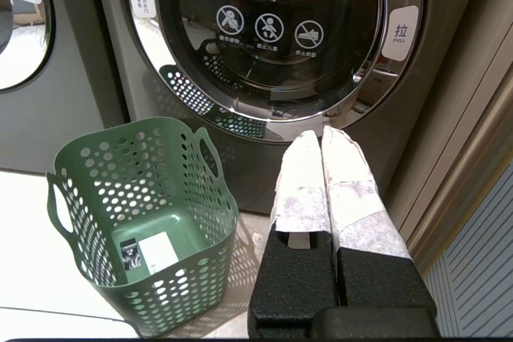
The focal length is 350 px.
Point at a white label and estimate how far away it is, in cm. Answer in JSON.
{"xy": [159, 251], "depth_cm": 89.5}
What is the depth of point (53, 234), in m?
0.90
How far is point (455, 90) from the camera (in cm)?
69.5
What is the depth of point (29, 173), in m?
1.04
